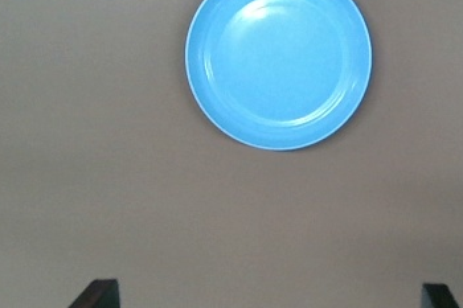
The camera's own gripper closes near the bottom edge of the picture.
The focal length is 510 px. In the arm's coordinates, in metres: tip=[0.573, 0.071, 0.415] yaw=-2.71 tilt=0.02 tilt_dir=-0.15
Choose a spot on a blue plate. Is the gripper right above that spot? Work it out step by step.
Blue plate: at (277, 48)
Where the gripper would land: (303, 125)
Error right in the picture ≈ -0.028 m
Error up in the picture ≈ 0.085 m
Picture right, in the arm's axes = (cos(yaw), sin(yaw)) = (cos(-2.71), sin(-2.71)) = (-0.908, -0.418)
Picture up, in the arm's axes = (-sin(yaw), cos(yaw)) = (0.418, -0.908)
Move = error right * picture right + error up * picture up = -0.028 * (-0.908, -0.418) + 0.085 * (0.418, -0.908) = (0.061, -0.065) m
Target = tip + move = (0.573, 0.071) + (0.061, -0.065) = (0.634, 0.006) m
Distance to move = sqrt(0.061^2 + (-0.065)^2) = 0.089 m
Lined up (within 0.02 m)? 0.089 >= 0.02, so no
